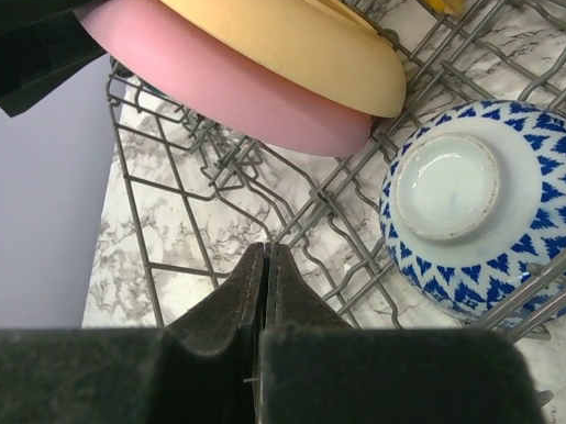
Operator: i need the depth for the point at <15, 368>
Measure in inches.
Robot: approximately 1.3 inches
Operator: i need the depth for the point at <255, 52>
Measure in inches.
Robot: approximately 6.9 inches
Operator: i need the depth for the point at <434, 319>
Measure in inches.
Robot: approximately 9.8 inches
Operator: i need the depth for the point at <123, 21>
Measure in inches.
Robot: approximately 7.4 inches
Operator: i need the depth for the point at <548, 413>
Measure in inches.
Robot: approximately 1.2 inches
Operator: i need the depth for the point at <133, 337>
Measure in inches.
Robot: approximately 1.6 inches
